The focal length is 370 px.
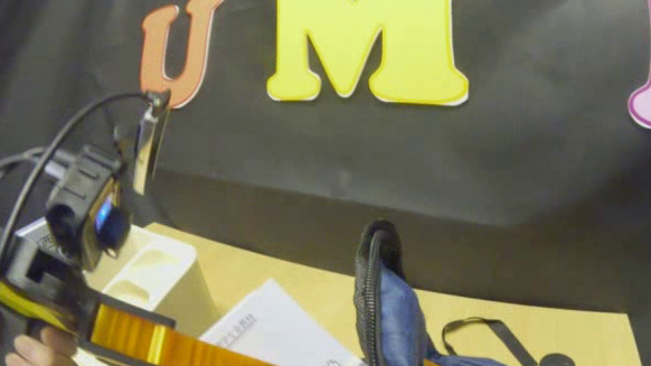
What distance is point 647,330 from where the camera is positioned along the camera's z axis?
372 mm

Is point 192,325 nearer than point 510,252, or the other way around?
point 192,325

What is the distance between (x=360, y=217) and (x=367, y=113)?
0.634ft

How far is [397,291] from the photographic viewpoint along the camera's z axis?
14.6cm

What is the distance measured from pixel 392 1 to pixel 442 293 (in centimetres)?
55.6

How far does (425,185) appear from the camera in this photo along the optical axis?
1.676 feet

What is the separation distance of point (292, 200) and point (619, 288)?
0.60m

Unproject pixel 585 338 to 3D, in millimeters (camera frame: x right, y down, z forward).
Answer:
(400, 282, 405)

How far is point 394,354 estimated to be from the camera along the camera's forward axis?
0.12 m

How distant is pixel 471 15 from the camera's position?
40.3 centimetres

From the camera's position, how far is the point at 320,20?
1.749ft

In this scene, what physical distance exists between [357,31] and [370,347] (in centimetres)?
50.8

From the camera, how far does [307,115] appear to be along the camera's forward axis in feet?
1.96

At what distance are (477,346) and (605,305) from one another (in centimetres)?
25.3

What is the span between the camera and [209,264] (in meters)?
0.74

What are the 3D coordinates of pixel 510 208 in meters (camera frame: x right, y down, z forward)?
(0.255, 0.039, 0.448)

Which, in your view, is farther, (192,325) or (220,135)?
(220,135)

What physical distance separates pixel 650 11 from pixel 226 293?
2.745 feet

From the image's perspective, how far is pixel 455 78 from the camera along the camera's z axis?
44.4cm

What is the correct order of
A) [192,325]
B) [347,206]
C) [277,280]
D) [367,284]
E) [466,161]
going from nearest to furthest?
[367,284] < [192,325] < [466,161] < [347,206] < [277,280]

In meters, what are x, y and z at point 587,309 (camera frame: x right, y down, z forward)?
(0.442, 0.248, 0.458)

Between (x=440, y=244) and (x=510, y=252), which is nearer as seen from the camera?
(x=510, y=252)

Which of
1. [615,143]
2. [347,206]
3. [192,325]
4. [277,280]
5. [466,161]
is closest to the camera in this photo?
[615,143]
